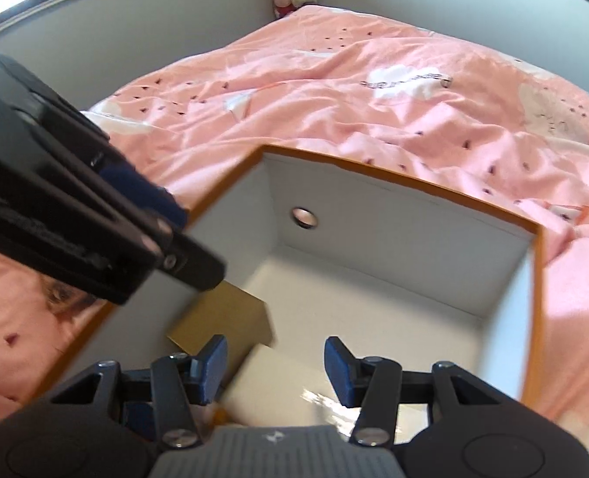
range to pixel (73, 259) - 0.068 m
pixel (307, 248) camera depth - 0.311 m
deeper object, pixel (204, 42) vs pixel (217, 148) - Pixel (204, 42)
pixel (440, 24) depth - 1.387 m
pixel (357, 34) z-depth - 0.819 m
